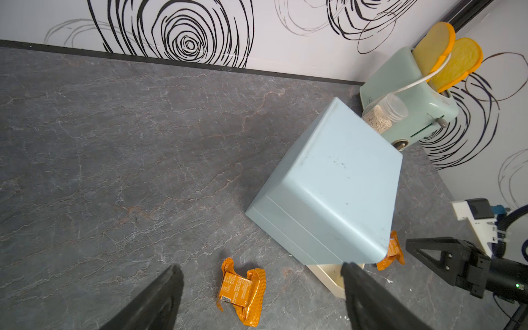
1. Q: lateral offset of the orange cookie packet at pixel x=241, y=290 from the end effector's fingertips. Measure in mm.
Left: 30 millimetres
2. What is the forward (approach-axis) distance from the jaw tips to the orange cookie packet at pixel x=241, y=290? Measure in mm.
~96 millimetres
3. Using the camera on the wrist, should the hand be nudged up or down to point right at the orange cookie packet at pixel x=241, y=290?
Down
